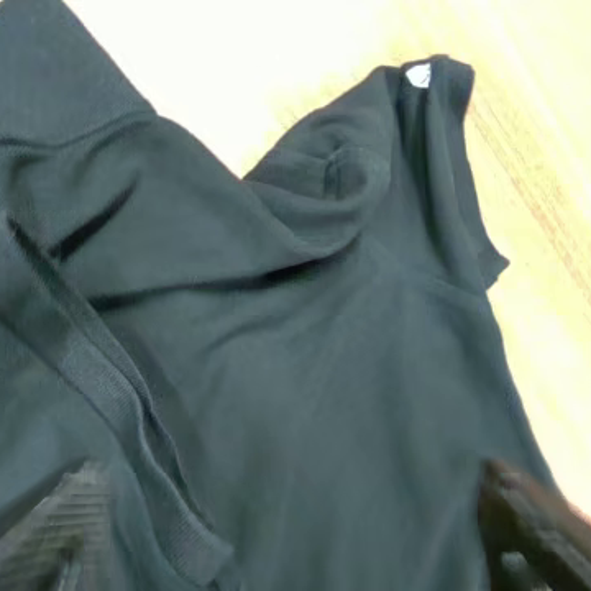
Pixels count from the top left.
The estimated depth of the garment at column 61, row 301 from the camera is 6.4 in.
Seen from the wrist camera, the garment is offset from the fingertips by 2.8 in to the left.
